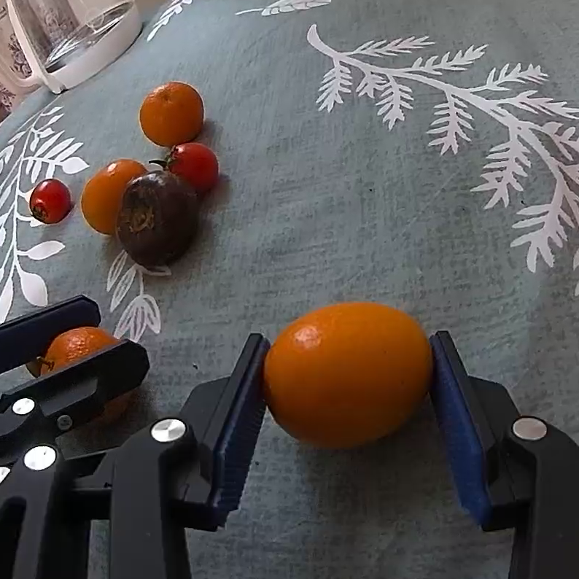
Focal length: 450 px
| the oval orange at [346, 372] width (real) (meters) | 0.041 |
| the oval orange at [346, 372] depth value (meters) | 0.099 |
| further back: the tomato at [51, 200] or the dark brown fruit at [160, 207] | tomato |
